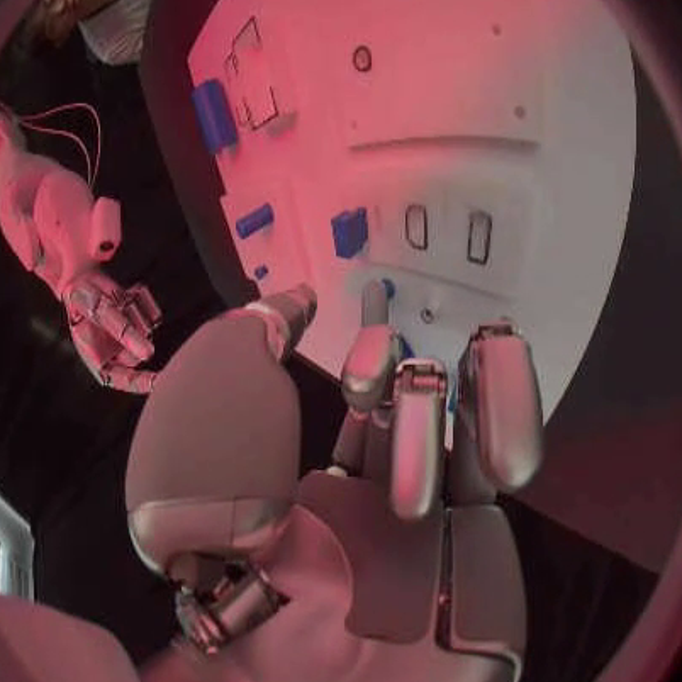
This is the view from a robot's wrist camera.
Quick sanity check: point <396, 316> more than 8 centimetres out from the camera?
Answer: yes
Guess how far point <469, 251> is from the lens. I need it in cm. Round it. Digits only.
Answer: 11
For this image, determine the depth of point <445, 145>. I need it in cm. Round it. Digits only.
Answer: 9
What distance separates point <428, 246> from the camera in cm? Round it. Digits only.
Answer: 12
